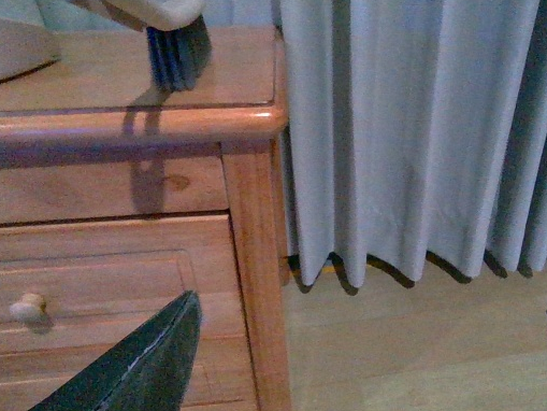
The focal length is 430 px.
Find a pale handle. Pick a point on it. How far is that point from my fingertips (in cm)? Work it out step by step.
Where the fingertips would meet: at (369, 308), depth ≈ 10.0 cm
Pale handle: at (29, 309), depth ≈ 37.9 cm
Ahead = object depth − fingertip depth = 37.9 − 10.0 = 27.9 cm
Right of the fingertips ≈ -28.3 cm
Down from the fingertips ≈ 6.5 cm
Straight-line distance = √(ahead² + right² + down²) = √(27.9² + (-28.3)² + 6.5²) = 40.3 cm
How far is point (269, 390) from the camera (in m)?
0.50
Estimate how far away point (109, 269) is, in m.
0.37
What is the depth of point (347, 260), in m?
0.85
